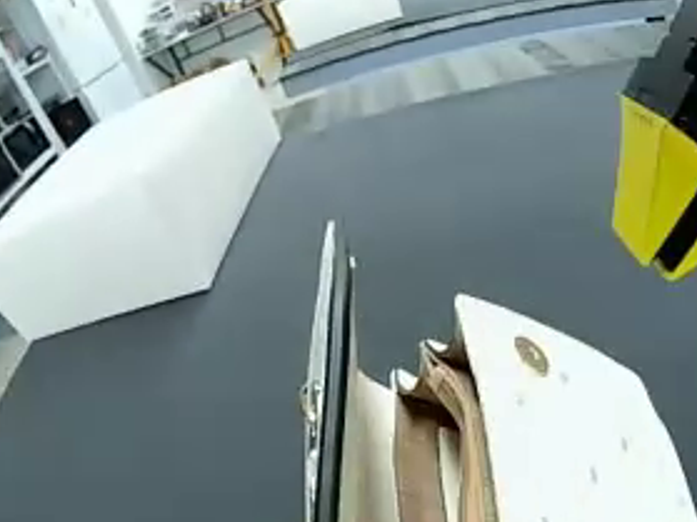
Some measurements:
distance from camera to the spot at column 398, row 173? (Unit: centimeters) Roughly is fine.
From the lens, the spot at column 398, row 173 is about 60cm away.
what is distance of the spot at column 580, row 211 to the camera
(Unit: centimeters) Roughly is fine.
The distance from the camera to the spot at column 580, row 211 is 44cm.
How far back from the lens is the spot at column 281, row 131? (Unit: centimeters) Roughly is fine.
The distance from the camera to the spot at column 281, row 131 is 88cm.
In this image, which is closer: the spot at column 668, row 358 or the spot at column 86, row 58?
Of the spot at column 668, row 358 and the spot at column 86, row 58, nearest the camera position is the spot at column 668, row 358.
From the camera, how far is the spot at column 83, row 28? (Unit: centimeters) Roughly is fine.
In camera coordinates, the spot at column 83, row 28 has a depth of 427cm.
